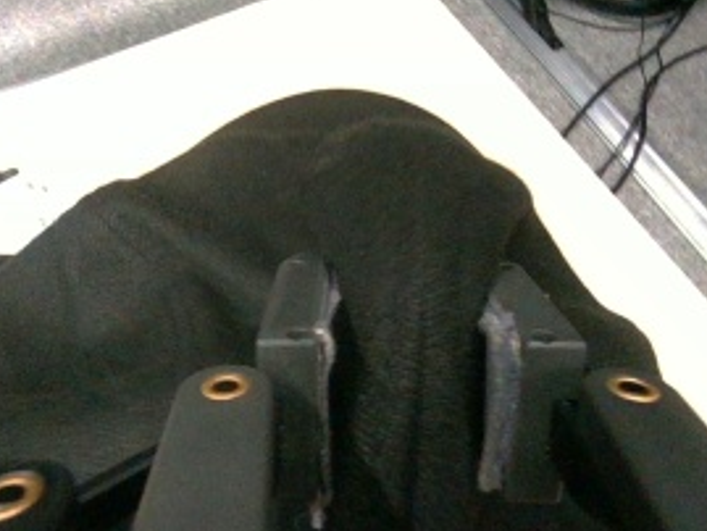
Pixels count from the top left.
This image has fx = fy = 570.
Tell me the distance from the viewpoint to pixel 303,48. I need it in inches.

18.9 inches

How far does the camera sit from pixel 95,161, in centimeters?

41.6 centimeters

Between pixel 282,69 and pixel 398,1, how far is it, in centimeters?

12.9 centimeters

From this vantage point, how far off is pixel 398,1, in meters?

0.509 meters

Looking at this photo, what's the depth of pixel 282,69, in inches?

18.4 inches

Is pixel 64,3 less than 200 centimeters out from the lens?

yes

